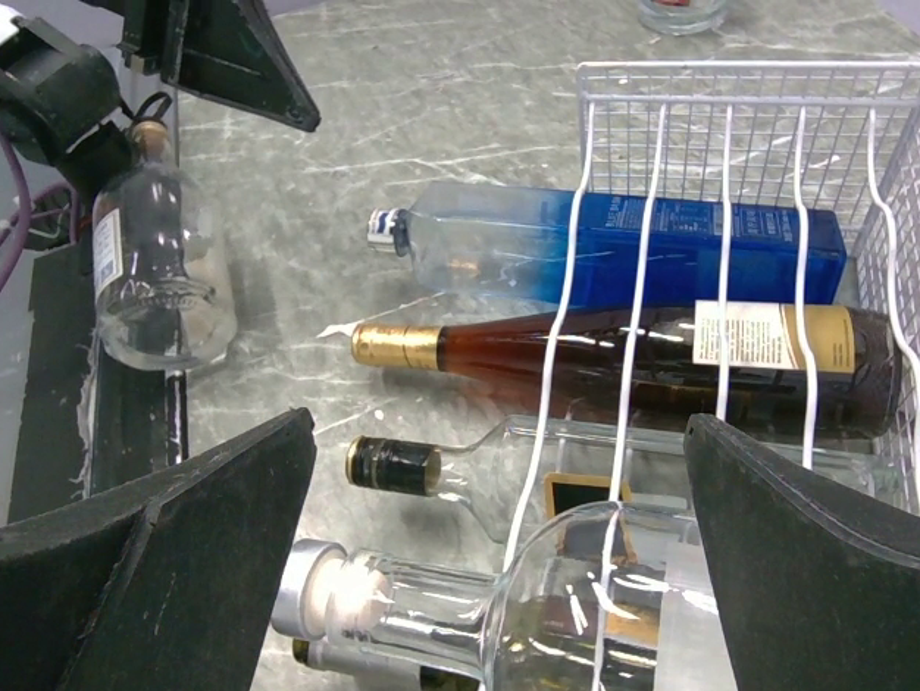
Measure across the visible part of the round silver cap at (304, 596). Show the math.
True size ≈ 3.2 cm
Opposite edges: (294, 637), (320, 541)
Size in pixels = √((320 − 294)² + (637 − 541)²) = 99 px
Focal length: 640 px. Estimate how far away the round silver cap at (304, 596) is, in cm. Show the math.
Depth = focal length × true size / size in pixels = 640 × 3.2 / 99 = 20.7 cm
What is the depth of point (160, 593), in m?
0.089
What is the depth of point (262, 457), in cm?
12.2
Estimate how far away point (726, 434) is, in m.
0.124
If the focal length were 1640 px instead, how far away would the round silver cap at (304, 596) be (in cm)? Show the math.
Depth = focal length × true size / size in pixels = 1640 × 3.2 / 99 = 53.0 cm
